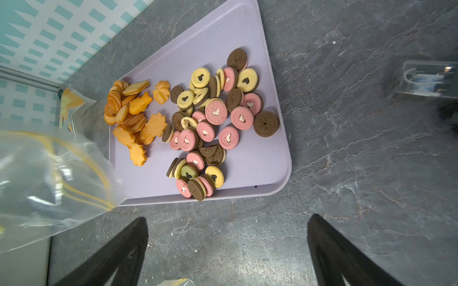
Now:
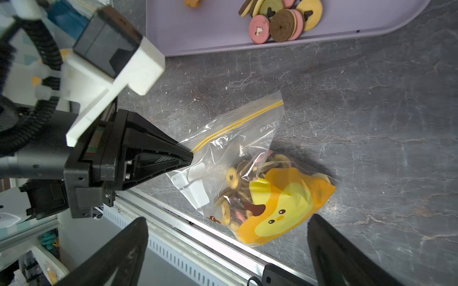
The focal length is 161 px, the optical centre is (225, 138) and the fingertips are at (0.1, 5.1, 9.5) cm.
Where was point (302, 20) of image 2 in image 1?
[208, 185]
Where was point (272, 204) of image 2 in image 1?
out of view
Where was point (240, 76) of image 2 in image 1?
[181, 223]
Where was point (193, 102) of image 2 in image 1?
[147, 248]
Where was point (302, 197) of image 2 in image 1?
out of view
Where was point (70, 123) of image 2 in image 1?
out of view
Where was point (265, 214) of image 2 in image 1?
out of view
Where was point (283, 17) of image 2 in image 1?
[192, 186]
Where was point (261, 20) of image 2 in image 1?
[182, 183]
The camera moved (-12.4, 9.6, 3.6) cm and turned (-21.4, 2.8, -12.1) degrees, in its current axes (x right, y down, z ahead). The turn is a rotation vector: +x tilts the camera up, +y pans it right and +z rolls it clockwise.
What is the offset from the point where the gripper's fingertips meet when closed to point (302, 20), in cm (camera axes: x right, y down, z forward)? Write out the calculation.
In image 1: (208, 185)
Lens distortion: small
With the camera's turn undone = (208, 185) rotated by (21.4, -2.8, 12.1) degrees = (198, 119)
Shift in x = 198 - 302 = -104 px
Pixels from centre = 198 - 225 = -27 px
Depth = (focal length * move right - pixels from centre * move ahead) / shift = (161 * (-12.4) - (-27) * 3.6) / (-104) = (-1996.4 - (-97.2)) / (-104) = -1899.2 / (-104) = 18.3 cm
Right of the camera: about 8.8 cm
Down from the camera: about -12.5 cm
From the fingertips = (right, down, depth) - fingertips = (8.8, -12.5, 18.3) - (0.1, 5.1, 9.5) = (8.7, -17.6, 8.8) cm
Would the fingertips close on that exact spot? no
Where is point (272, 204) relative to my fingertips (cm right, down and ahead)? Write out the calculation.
In image 1: out of view, so can't triangulate
Estimated depth: about 15.4 cm
Right of the camera: about 4.5 cm
Down from the camera: about 5.9 cm
From the fingertips = (right, down, depth) - fingertips = (4.5, 5.9, 15.4) - (0.1, 5.1, 9.5) = (4.4, 0.8, 5.9) cm
Would the fingertips close on that exact spot? no
